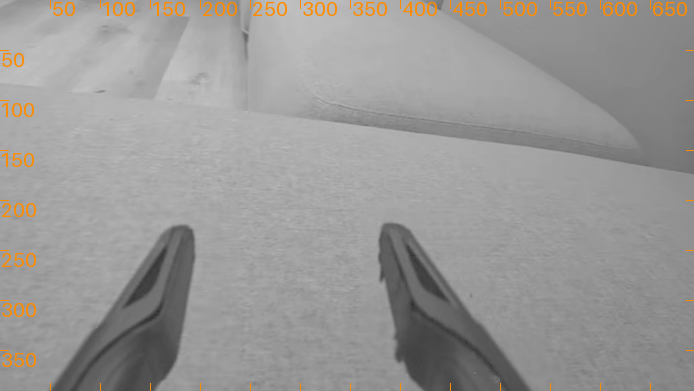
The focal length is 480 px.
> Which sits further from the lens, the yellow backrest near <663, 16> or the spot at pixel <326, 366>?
the yellow backrest near <663, 16>
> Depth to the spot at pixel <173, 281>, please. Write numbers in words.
eight centimetres
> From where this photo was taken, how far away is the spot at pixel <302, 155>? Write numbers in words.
thirty-five centimetres
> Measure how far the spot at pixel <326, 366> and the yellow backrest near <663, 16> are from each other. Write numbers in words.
eighty-eight centimetres
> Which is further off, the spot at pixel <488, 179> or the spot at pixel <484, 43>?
the spot at pixel <484, 43>
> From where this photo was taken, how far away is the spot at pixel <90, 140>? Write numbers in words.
thirty centimetres
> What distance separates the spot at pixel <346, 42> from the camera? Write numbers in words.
seventy-eight centimetres
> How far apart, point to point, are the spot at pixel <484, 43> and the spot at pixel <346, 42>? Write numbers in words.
thirty-six centimetres
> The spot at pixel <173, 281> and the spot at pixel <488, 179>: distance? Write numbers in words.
thirty-three centimetres
